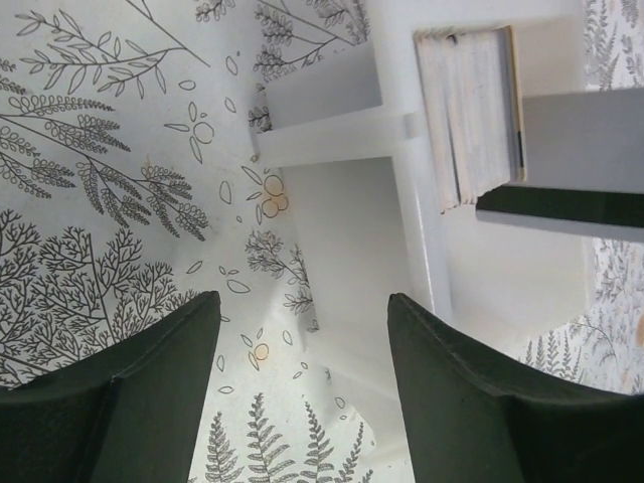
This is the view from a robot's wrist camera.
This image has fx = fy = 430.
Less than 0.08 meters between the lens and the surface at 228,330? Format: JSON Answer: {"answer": false}
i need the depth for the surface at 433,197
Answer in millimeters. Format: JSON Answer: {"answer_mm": 130}
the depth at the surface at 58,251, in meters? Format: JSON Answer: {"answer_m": 0.135}
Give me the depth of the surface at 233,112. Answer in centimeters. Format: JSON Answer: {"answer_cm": 16.9}
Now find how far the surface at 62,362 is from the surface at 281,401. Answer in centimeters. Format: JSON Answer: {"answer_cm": 9.4}
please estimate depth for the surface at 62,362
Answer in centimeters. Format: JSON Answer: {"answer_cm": 13.8}
